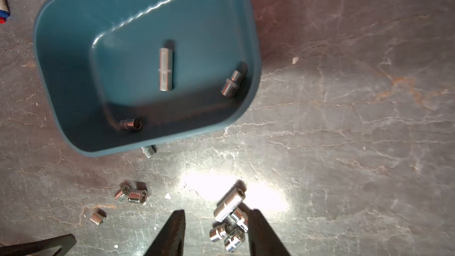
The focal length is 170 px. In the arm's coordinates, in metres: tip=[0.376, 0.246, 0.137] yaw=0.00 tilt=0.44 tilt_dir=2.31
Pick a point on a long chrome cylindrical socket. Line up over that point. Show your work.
Long chrome cylindrical socket: at (227, 206)
Going straight down, the gripper lands at: (244, 152)
Offset right in the picture ≈ -0.017 m
Offset up in the picture ≈ -0.064 m
Picture right, in the arm's axes = (cos(yaw), sin(yaw)) = (cos(0.00), sin(0.00)) = (1.000, 0.000)
Picture up, in the arm's axes = (-sin(yaw), cos(yaw)) = (0.000, 1.000)
Move = offset right × picture right + offset up × picture up = -0.017 × (1.000, 0.000) + (-0.064) × (0.000, 1.000) = (-0.017, -0.064) m
New position = tip + move = (0.376, 0.246) + (-0.017, -0.064) = (0.359, 0.182) m
Length of the move = √((-0.017)² + (-0.064)²) = 0.066 m
Already lined up (within 0.02 m)? 0.066 ≥ 0.02, so no
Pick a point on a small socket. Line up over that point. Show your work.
Small socket: at (137, 195)
Going straight down, the gripper lands at: (244, 152)
Offset right in the picture ≈ -0.155 m
Offset up in the picture ≈ -0.073 m
Picture right, in the arm's axes = (cos(yaw), sin(yaw)) = (cos(0.00), sin(0.00)) = (1.000, 0.000)
Picture up, in the arm's axes = (-sin(yaw), cos(yaw)) = (0.000, 1.000)
Move = offset right × picture right + offset up × picture up = -0.155 × (1.000, 0.000) + (-0.073) × (0.000, 1.000) = (-0.155, -0.073) m
New position = tip + move = (0.376, 0.246) + (-0.155, -0.073) = (0.221, 0.173) m
Length of the move = √((-0.155)² + (-0.073)²) = 0.171 m
Already lined up (within 0.02 m)? 0.171 ≥ 0.02, so no
